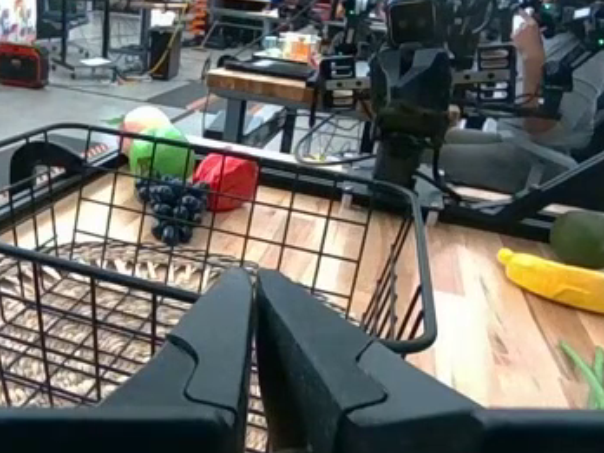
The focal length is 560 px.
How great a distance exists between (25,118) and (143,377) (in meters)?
4.40

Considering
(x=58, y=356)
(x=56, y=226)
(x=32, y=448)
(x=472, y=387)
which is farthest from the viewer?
(x=56, y=226)

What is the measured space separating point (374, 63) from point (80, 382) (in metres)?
0.44

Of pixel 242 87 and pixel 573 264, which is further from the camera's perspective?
pixel 242 87

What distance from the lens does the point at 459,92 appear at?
1.915 ft

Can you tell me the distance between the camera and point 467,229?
2.494ft

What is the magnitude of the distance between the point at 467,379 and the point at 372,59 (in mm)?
347

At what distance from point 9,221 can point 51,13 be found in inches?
216.56

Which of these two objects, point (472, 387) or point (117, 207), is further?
point (117, 207)

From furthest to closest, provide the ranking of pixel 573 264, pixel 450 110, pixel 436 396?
pixel 573 264 > pixel 450 110 > pixel 436 396

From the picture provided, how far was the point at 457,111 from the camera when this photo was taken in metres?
0.62

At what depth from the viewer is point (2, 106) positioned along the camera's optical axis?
13.515ft

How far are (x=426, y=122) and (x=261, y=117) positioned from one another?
5.703 feet

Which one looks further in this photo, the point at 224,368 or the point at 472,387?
the point at 472,387

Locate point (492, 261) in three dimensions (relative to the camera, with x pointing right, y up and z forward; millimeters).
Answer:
(209, -38, 678)

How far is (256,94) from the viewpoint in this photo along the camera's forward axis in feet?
6.01

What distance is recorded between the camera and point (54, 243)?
20.27 inches

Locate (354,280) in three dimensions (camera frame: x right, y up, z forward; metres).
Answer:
(0.045, -0.048, 0.526)

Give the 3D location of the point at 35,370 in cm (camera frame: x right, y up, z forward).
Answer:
(-17.6, -9.6, 35.2)

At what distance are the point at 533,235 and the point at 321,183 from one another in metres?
0.27

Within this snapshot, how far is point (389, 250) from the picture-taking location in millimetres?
651

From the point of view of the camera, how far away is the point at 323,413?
0.07 m

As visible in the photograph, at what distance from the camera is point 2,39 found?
4.79m
